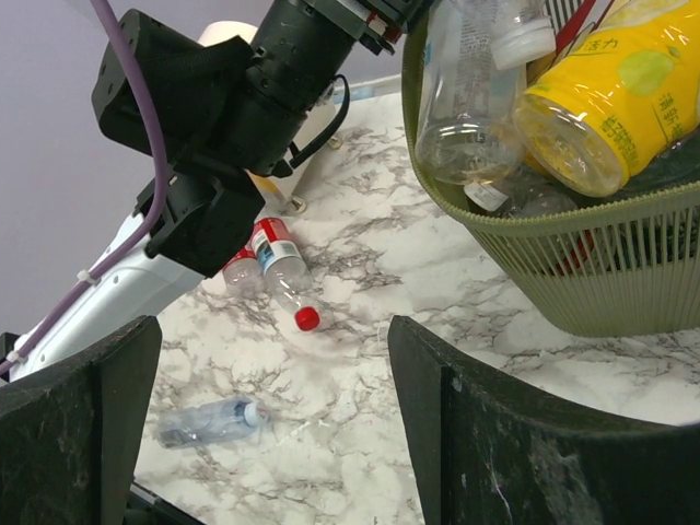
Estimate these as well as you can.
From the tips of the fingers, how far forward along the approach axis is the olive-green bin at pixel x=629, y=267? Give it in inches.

4.2in

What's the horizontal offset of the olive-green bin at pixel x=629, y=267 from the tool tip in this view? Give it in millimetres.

right 223mm

